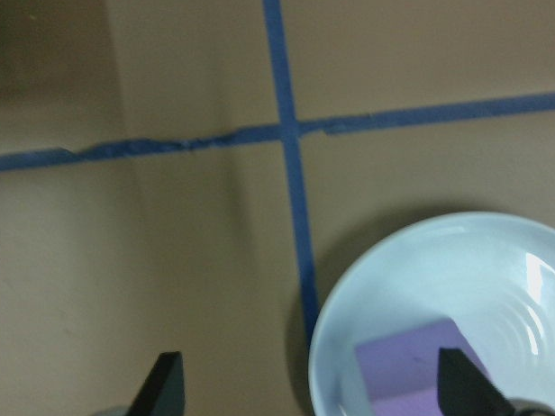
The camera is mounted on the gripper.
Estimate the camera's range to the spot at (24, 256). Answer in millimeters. Close to 271 millimeters.
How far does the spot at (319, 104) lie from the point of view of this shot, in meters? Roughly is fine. About 0.26 meters from the camera.
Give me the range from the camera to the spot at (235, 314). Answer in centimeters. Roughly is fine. It's 27 centimeters away.
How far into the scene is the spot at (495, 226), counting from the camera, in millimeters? Looks like 250 millimeters.
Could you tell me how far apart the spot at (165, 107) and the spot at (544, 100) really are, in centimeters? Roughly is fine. That's roughly 23 centimeters.
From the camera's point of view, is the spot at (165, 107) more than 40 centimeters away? no
